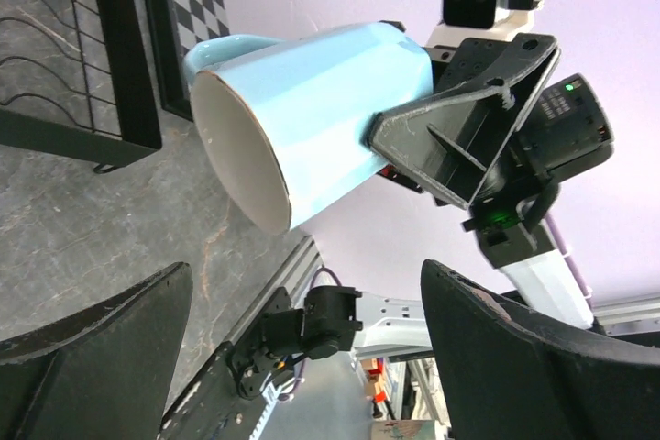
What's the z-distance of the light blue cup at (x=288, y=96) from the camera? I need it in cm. Maybe 15.8 cm.
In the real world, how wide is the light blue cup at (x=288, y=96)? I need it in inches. Best guess: 3.8 in.
